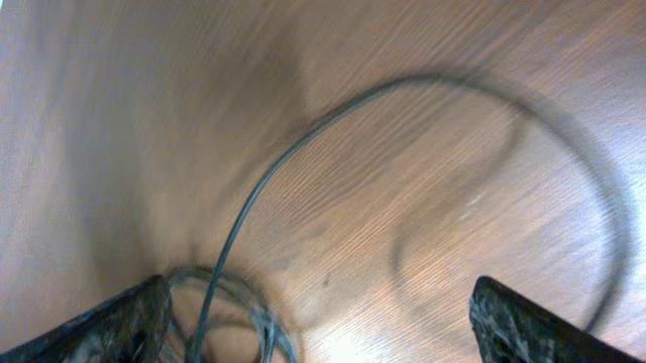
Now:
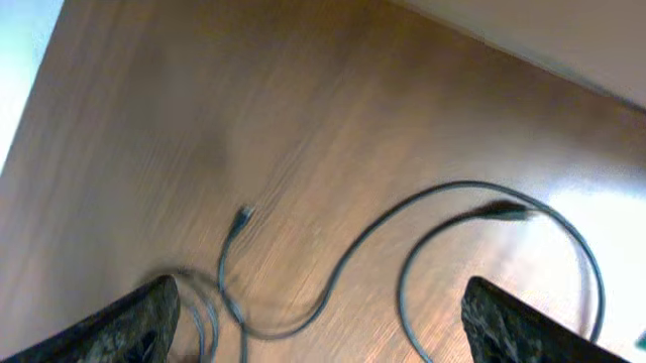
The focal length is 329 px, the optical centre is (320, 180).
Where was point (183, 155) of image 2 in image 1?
[273, 14]
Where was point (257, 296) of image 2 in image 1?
[349, 258]
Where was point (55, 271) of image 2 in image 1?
[77, 149]
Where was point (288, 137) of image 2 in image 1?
[483, 15]
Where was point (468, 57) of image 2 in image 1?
out of view
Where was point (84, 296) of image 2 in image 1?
[112, 190]
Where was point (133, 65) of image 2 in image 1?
out of view
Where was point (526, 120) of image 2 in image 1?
out of view
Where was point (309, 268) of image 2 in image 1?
[445, 244]
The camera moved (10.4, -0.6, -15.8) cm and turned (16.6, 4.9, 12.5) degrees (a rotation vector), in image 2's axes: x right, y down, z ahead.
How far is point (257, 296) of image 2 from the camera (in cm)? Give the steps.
In image 1: (349, 258)
Lens distortion: small
With the camera's turn undone = (349, 258) rotated by (-16.6, -4.9, -12.5) degrees = (352, 361)
Disparity in x = 352 - 257 = 95 px
Pixels from centre = 352 - 320 = 32 px
Depth = (focal length · move right - pixels from centre · move ahead) / disparity = (329 · 10.4 - 32 · (-15.8)) / 95 = (3421.6 - (-505.6)) / 95 = 3927.2 / 95 = 41.3 cm
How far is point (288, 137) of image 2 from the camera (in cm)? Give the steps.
In image 1: (483, 15)
Lens distortion: small
With the camera's turn undone = (483, 15) rotated by (-16.6, -4.9, -12.5) degrees = (411, 101)
Disparity in x = 411 - 288 = 123 px
Pixels from centre = 411 - 320 = 91 px
Depth = (focal length · move right - pixels from centre · move ahead) / disparity = (329 · 10.4 - 91 · (-15.8)) / 123 = (3421.6 - (-1437.8)) / 123 = 4859.4 / 123 = 39.5 cm
